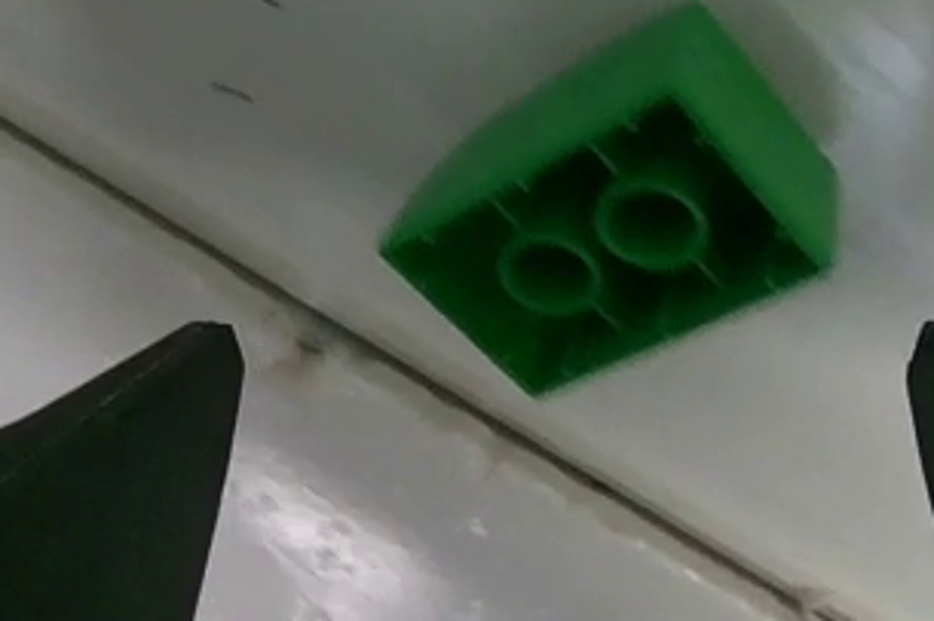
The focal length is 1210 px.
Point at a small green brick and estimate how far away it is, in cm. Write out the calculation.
Pixel: (650, 197)
Edge pixels: (453, 324), (789, 111)
Size in the image = √((789 − 453)² + (324 − 111)²) = 398 px
Physical size ≈ 5.1 cm
Distance from the camera = focal length × physical size / size in the image = 1210 × 5.1 / 398 = 15.5 cm
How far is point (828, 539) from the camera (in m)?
0.204
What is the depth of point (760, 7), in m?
0.144
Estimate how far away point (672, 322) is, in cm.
15.1
